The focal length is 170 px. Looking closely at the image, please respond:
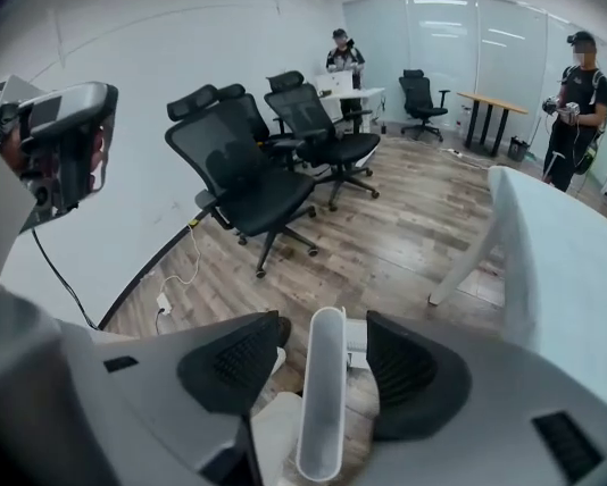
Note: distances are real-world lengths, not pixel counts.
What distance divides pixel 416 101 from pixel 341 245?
2502mm

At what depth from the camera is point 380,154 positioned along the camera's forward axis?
1764mm

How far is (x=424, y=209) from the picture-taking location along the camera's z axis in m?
1.124

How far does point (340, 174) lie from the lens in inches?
54.48

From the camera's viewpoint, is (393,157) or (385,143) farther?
(385,143)

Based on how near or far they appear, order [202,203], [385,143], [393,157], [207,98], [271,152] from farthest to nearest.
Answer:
[385,143] → [393,157] → [271,152] → [207,98] → [202,203]

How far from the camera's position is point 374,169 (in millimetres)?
1590

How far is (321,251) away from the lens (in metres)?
1.148

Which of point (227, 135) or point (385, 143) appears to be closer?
point (227, 135)

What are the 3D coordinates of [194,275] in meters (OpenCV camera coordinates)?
(-0.894, 0.274, 1.306)

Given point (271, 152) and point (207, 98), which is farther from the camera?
point (271, 152)

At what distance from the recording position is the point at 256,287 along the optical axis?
1.104m

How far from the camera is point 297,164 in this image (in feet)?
6.494

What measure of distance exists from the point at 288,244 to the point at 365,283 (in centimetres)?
60.9

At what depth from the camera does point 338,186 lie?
135.8 centimetres

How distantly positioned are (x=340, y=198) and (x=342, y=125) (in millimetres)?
2000

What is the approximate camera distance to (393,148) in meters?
1.813

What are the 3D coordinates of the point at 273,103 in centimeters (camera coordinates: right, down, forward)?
(-25.5, -105.5, 107.3)

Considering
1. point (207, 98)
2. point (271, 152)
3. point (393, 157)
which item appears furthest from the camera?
point (393, 157)

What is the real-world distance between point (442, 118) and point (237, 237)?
11.322 ft

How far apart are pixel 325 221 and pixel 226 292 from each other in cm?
88.0

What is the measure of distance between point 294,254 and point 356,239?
437 millimetres

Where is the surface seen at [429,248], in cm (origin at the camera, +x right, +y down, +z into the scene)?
(80.2, 4.5, 93.5)
